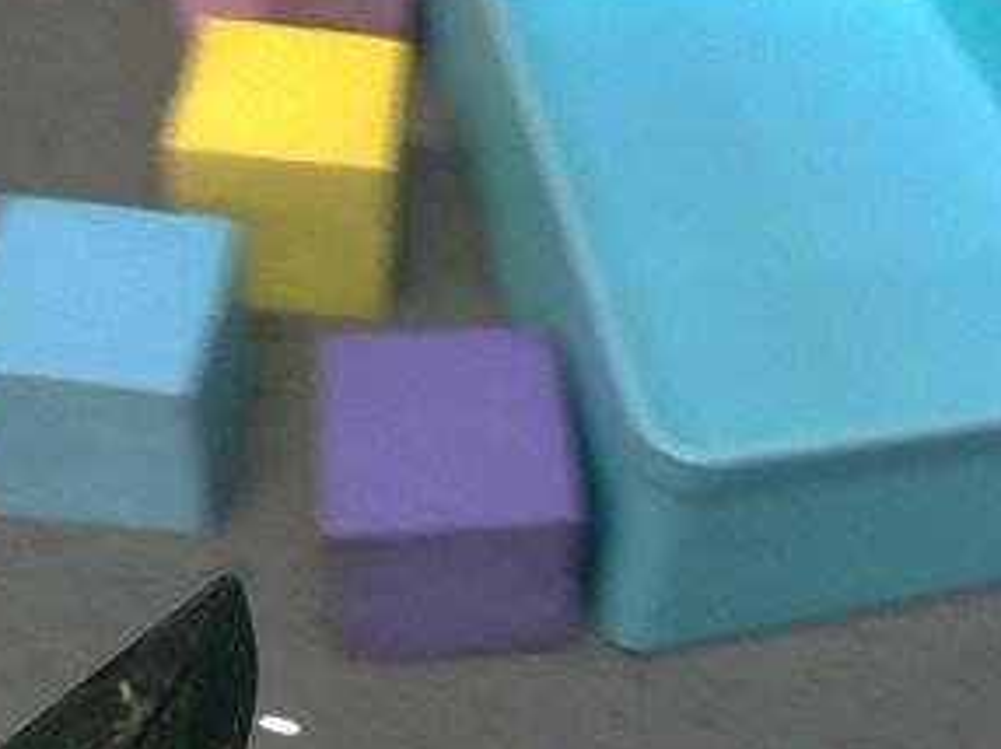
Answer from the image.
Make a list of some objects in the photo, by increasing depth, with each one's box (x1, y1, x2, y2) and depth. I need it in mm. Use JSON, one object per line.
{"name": "purple cube", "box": [318, 329, 584, 658], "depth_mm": 313}
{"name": "yellow cube", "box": [161, 18, 413, 318], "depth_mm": 379}

